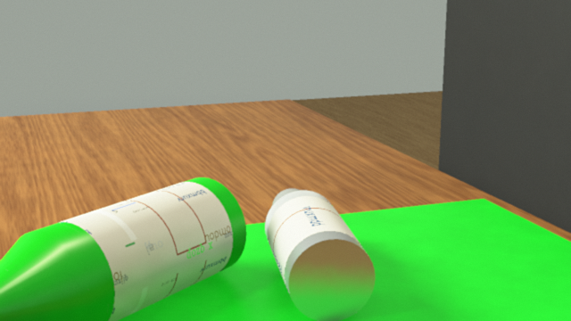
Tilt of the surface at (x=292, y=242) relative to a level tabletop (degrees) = 50
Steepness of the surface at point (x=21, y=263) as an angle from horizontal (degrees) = 30
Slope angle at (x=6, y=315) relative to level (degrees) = 85
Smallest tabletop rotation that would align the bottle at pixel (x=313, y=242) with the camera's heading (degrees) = 9
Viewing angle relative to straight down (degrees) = 76
